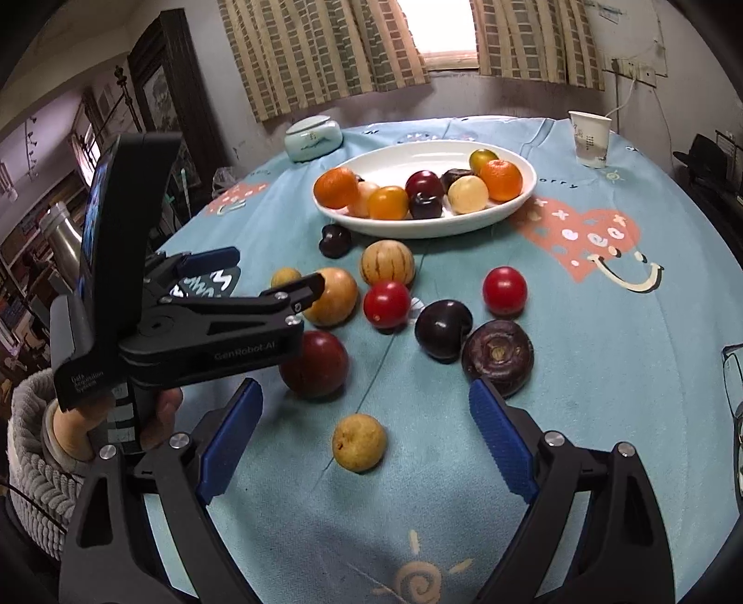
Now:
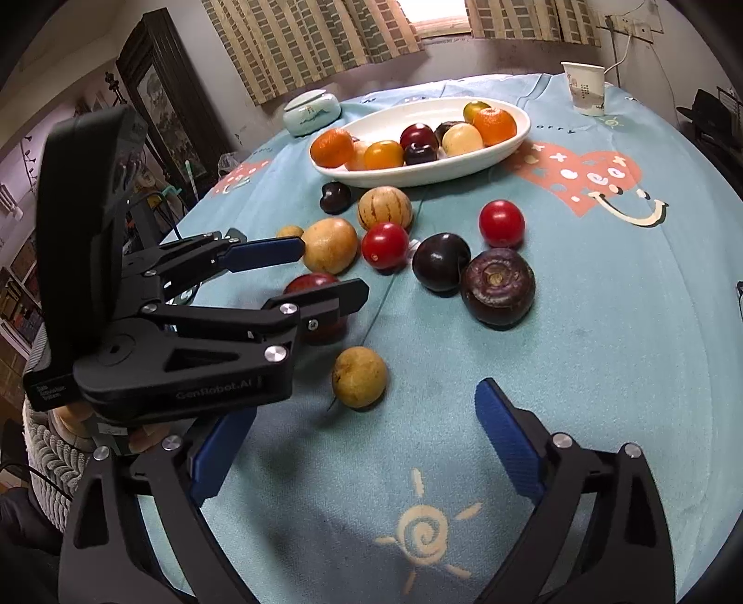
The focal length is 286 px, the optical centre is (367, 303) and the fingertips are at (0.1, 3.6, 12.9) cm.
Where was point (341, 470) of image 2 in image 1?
[339, 527]
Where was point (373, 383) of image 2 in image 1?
[374, 451]
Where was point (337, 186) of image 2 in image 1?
[339, 229]
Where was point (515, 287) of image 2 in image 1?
[516, 363]
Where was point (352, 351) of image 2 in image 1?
[355, 420]
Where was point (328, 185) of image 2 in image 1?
[328, 227]
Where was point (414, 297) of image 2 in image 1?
[414, 361]
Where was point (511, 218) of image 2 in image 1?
[514, 287]
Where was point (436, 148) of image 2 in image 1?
[441, 197]
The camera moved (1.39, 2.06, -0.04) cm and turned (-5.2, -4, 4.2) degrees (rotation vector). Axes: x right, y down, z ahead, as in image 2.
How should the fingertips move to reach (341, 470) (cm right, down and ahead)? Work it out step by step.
Match in image 1: (339, 527)
Lens distortion: large, but it mostly cancels out here
With the camera's turn undone = (339, 527) rotated by (5.2, 4, -4.2) degrees = (375, 488)
Disparity in x = 375 - 341 = 34 px
Pixels from centre = 375 - 367 = 8 px
Depth = (focal length × move right - pixels from centre × move ahead) / disparity = (286 × 1.39 - 8 × (-0.04)) / 34 = (397.54 - (-0.32)) / 34 = 397.86 / 34 = 11.7 cm
Right of the camera ≈ -1.3 cm
Down from the camera ≈ 7.8 cm
From the fingertips = (right, down, depth) - fingertips = (-1.3, 7.8, 11.7) - (0.1, 3.6, 12.9) = (-1.4, 4.2, -1.2) cm
Between the fingers? no
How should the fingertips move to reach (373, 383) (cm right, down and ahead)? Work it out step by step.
Match in image 1: (374, 451)
Lens distortion: too large to triangulate
Depth ≈ 12.4 cm
Right of the camera = (x - centre x) × depth / focal length = (373 - 367) × 12.4 / 286 = 0.3 cm
Down from the camera = (y - centre y) × depth / focal length = (383 - 303) × 12.4 / 286 = 3.5 cm
From the fingertips = (right, down, depth) - fingertips = (0.3, 3.5, 12.4) - (0.1, 3.6, 12.9) = (0.2, -0.1, -0.5) cm
Between the fingers? yes
